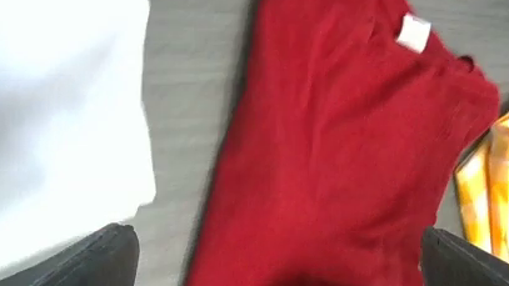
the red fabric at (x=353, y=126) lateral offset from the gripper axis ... 5 cm right
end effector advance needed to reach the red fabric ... 16 cm
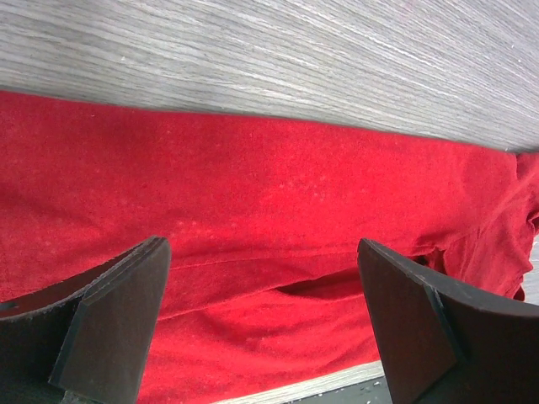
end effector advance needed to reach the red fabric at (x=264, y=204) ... 6 cm
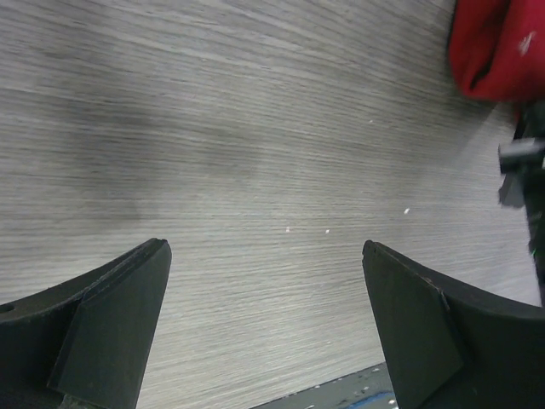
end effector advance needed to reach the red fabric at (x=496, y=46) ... 11 cm
